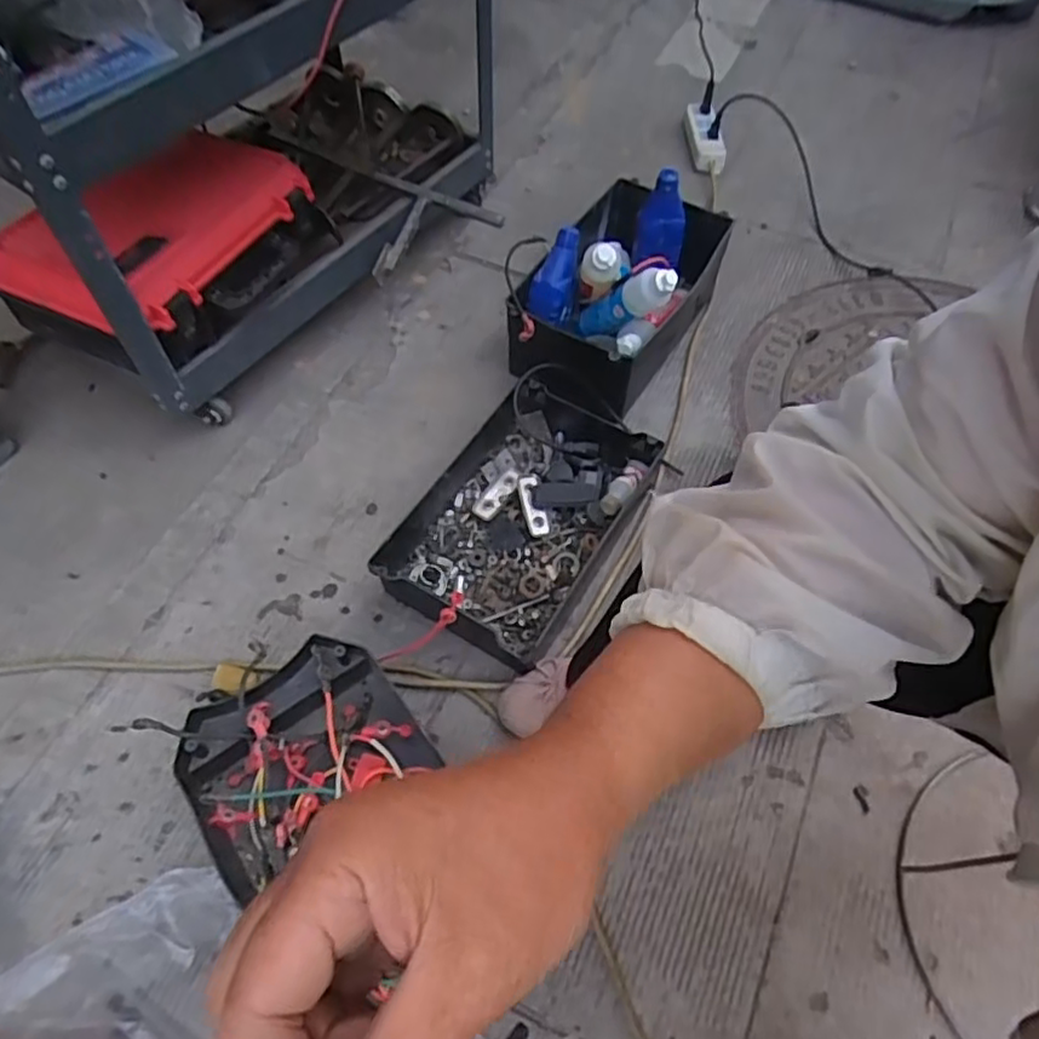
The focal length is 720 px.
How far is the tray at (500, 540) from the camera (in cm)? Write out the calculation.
Endpoints: (605, 413), (451, 630)
Actual size ≈ 32.8 cm
Size in the image = √((605 − 451)² + (630 − 413)²) = 266 px
Distance = focal length × actual size ÷ size in the image = 720 × 32.8 ÷ 266 = 88.8 cm
